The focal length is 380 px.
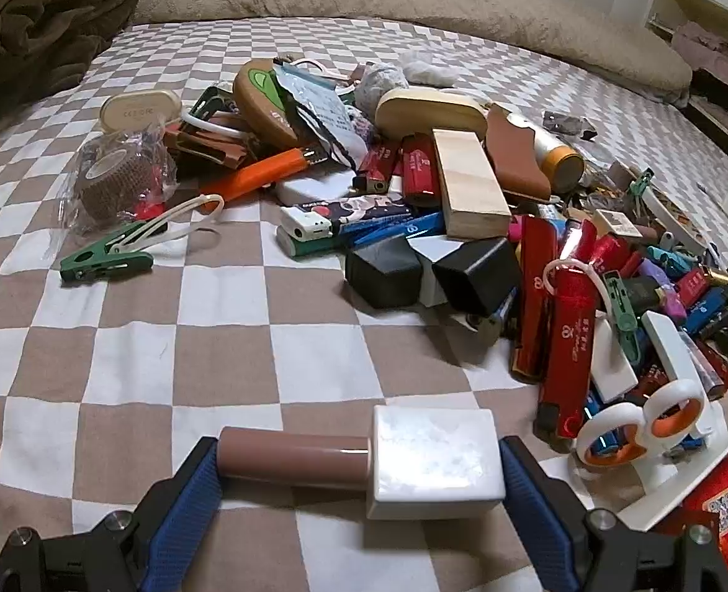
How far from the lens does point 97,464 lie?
0.098 m

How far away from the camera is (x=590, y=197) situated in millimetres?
293

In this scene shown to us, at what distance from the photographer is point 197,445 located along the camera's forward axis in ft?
0.324

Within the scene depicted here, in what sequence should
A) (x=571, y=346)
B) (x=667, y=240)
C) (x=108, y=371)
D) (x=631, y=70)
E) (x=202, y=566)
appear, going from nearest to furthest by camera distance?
(x=202, y=566) < (x=108, y=371) < (x=571, y=346) < (x=667, y=240) < (x=631, y=70)

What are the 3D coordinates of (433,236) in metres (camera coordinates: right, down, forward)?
(0.037, -0.032, 0.199)

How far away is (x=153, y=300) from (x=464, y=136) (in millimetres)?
231

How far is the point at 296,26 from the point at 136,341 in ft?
2.682

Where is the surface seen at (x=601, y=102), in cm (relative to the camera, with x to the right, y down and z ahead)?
(55.8, -47.7, 69.1)

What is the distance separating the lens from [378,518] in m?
0.097

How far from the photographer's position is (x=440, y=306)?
18.9cm

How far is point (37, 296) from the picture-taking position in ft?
0.456

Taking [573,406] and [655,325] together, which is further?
[655,325]

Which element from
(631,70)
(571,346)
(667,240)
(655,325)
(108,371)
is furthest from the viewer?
(631,70)

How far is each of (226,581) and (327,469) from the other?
4.8 cm

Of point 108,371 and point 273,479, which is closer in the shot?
point 273,479

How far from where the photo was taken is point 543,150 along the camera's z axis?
0.287m

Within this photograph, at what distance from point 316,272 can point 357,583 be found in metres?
0.140

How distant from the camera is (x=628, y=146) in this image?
0.504m

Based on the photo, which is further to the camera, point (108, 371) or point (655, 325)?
point (655, 325)

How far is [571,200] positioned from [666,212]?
9.5 centimetres

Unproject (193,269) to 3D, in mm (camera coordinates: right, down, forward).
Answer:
(-82, -14, 172)

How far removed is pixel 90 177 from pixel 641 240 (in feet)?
1.296

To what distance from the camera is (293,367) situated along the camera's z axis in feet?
0.473
